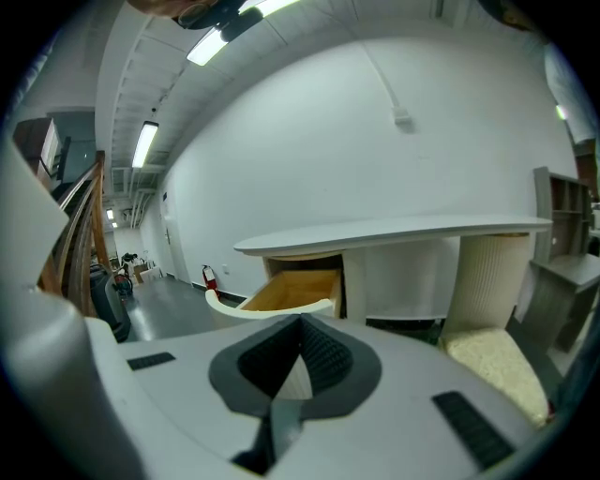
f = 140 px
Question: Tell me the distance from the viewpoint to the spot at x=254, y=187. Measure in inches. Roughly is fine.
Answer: 41 in.

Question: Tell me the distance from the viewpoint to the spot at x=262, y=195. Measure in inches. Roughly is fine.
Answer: 41 in.

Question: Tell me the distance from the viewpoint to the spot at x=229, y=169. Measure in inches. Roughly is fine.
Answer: 45 in.

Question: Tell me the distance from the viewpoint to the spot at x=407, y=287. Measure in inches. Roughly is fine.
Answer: 28 in.

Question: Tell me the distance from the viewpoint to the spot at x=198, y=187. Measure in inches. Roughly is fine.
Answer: 56 in.

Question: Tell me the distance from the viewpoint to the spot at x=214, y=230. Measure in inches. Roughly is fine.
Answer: 55 in.

